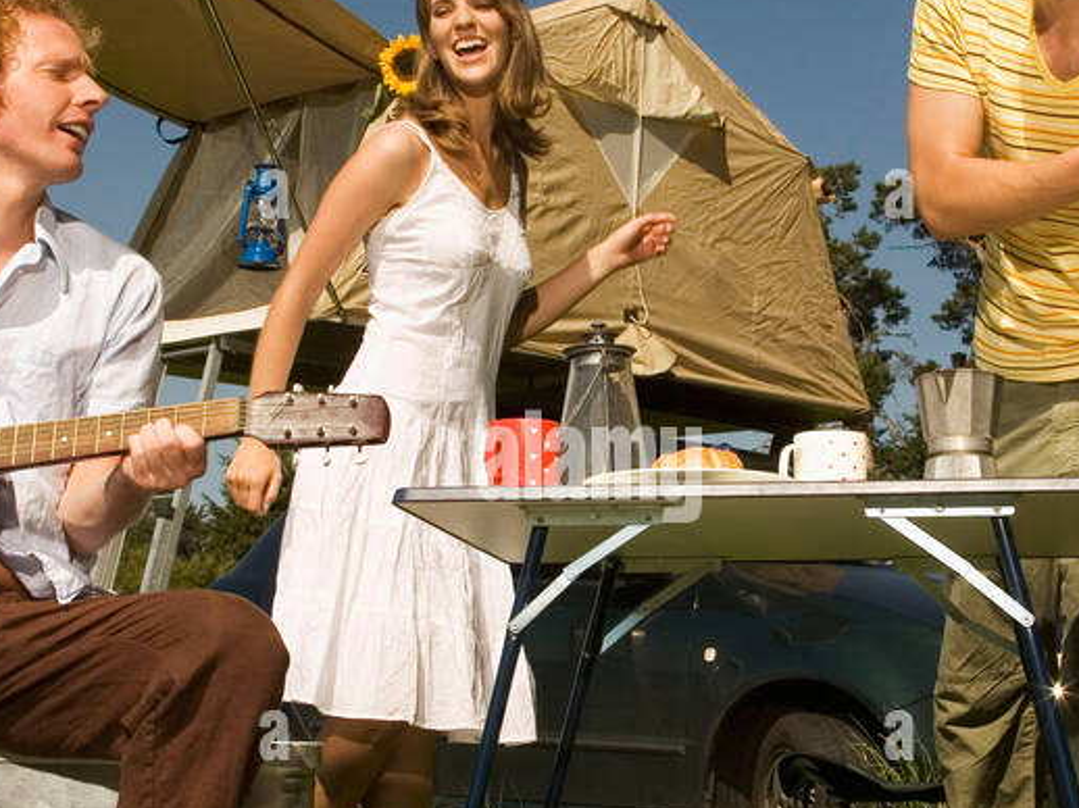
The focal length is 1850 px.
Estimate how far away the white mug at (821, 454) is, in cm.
308.0
